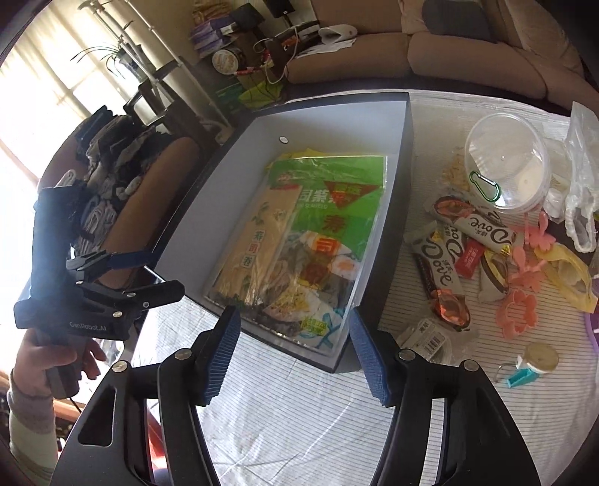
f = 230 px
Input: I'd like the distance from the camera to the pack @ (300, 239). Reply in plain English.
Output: The depth is 308 mm.
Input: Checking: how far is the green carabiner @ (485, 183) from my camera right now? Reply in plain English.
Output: Approximately 168 mm.
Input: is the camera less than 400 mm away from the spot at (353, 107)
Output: yes
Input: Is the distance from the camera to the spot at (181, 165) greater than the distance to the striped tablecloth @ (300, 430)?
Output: yes
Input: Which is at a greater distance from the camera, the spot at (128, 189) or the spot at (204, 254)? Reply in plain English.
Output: The spot at (128, 189) is the more distant one.
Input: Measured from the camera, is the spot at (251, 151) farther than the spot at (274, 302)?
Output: yes
